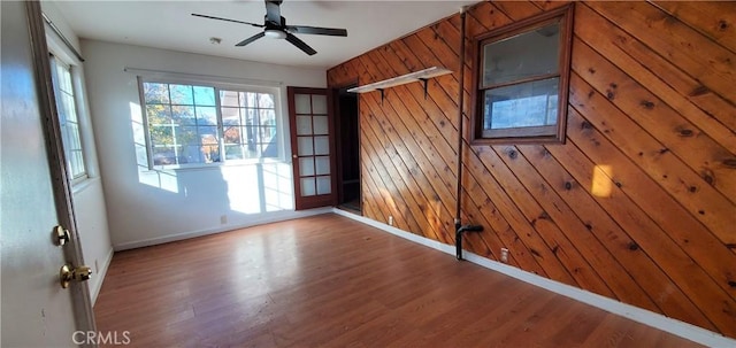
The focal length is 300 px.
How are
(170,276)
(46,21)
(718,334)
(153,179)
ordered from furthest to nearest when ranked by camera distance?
(153,179) → (170,276) → (46,21) → (718,334)

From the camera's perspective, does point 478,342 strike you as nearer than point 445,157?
Yes

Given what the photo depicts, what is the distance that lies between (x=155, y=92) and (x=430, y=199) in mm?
3625

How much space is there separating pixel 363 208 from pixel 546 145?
2.76 m

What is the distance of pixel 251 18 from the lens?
2852mm

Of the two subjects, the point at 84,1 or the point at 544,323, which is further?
the point at 84,1

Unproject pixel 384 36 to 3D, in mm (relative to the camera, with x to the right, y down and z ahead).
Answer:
(192, -1590, 3416)

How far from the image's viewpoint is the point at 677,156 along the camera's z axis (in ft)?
5.84

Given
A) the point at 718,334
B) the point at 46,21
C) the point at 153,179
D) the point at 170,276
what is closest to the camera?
the point at 718,334

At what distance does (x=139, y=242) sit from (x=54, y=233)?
11.2 feet

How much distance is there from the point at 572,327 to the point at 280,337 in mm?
1925

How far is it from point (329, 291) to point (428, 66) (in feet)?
8.16

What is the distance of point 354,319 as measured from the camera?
209 centimetres

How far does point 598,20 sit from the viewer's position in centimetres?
201

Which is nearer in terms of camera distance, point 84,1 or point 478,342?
point 478,342

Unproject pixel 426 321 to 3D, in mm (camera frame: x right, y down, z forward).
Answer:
(404, 1024, 2062)

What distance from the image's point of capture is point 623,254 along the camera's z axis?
2.04 meters

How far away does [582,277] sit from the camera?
2252mm

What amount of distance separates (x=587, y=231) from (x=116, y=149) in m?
4.77

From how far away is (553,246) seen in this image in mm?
2385

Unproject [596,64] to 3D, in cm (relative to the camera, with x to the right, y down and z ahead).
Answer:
(157, -75, 204)

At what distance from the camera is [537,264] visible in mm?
2504

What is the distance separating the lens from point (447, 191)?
319 centimetres
